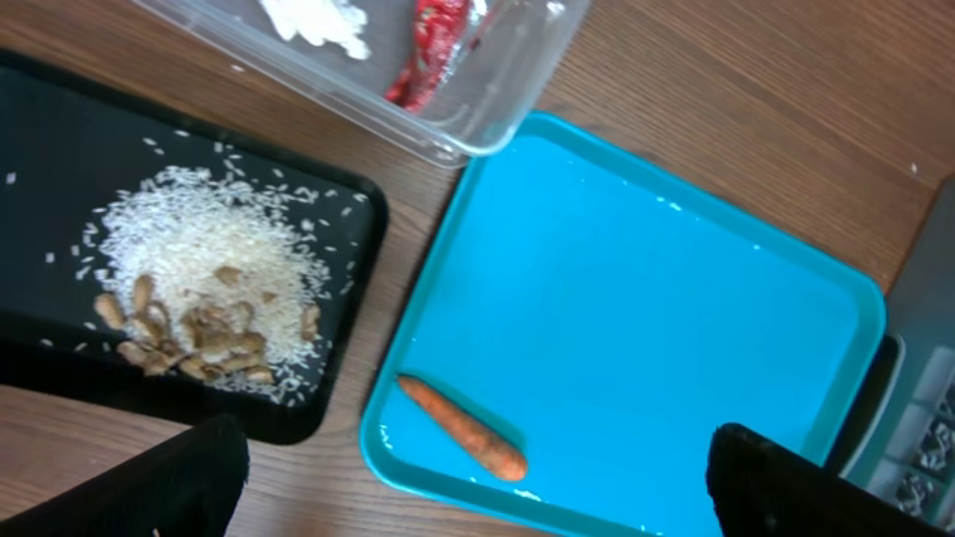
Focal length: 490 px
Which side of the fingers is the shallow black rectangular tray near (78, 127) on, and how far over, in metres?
left by 0.255 m
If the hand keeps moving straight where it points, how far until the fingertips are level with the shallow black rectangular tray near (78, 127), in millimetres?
approximately 243 mm
